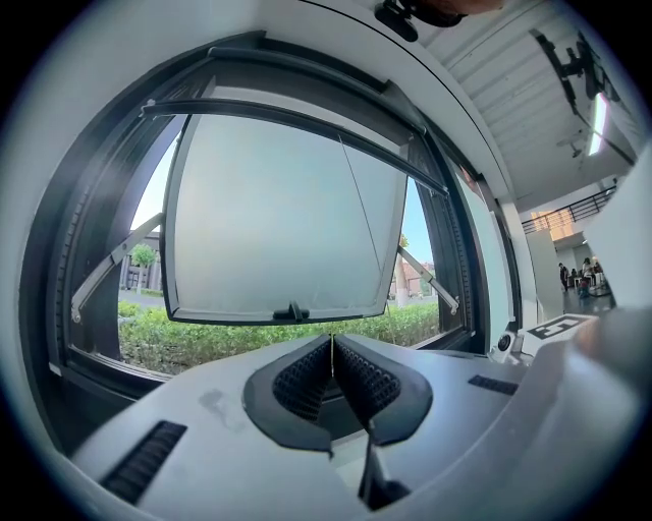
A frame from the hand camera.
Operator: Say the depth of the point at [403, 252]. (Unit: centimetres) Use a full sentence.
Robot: The estimated depth of the point at [403, 252] from the camera is 56.8 cm.
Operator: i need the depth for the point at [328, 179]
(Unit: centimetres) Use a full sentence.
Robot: The range from the camera to the point at [328, 179] is 47.2 cm.
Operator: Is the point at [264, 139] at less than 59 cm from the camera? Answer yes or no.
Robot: yes
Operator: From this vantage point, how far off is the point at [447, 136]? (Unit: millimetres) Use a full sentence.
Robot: The z-distance from the camera to the point at [447, 136] is 1015 mm.
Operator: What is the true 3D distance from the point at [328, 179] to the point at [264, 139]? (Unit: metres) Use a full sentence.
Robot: In the real scene, the point at [328, 179] and the point at [264, 139] are separated by 0.235 m, point to point.
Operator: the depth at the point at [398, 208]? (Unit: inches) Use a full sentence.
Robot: The range from the camera to the point at [398, 208] is 22.9 in.
